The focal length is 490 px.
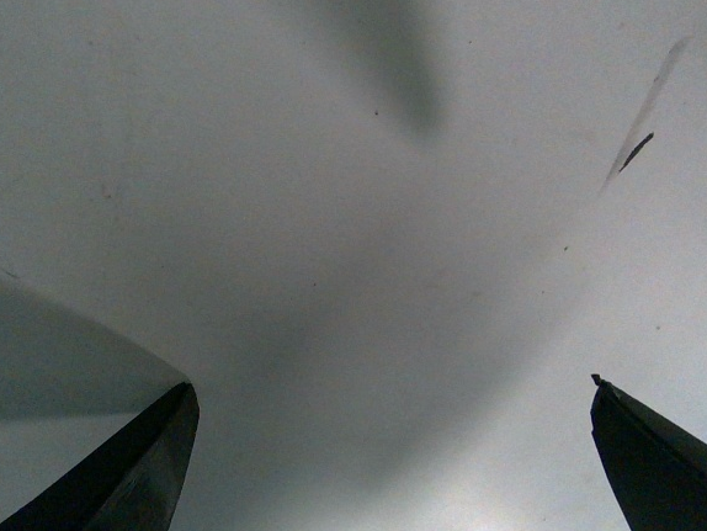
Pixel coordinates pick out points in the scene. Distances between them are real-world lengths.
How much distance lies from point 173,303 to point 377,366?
6.2 cm

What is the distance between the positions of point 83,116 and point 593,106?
0.119 meters

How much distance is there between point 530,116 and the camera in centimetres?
11.9

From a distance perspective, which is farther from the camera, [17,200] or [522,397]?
[522,397]

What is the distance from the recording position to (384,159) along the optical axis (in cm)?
10.1

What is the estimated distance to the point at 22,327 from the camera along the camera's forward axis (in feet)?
0.254

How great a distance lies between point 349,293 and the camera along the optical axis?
0.113 metres

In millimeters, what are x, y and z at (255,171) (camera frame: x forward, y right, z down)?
(86, -17, -16)

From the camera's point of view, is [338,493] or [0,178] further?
[338,493]

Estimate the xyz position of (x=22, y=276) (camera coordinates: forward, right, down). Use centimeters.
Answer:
(7.4, -5.1, 0.2)

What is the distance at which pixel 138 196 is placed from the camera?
77 millimetres

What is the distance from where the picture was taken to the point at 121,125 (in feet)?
0.233

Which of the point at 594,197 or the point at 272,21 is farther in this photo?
the point at 594,197

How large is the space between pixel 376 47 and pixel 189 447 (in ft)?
0.267

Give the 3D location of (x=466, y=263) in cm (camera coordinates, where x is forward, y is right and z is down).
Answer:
(13.2, 3.0, -0.1)

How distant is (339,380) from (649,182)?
12.4 cm

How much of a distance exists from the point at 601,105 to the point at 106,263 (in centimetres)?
12.5

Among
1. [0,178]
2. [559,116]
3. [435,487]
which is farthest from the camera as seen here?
[435,487]

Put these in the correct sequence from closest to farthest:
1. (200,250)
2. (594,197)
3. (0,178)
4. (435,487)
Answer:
(0,178) → (200,250) → (594,197) → (435,487)

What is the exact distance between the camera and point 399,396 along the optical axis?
0.481 ft

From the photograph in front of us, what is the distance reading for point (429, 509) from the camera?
0.678 ft

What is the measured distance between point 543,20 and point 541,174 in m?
0.039

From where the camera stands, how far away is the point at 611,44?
0.122 metres
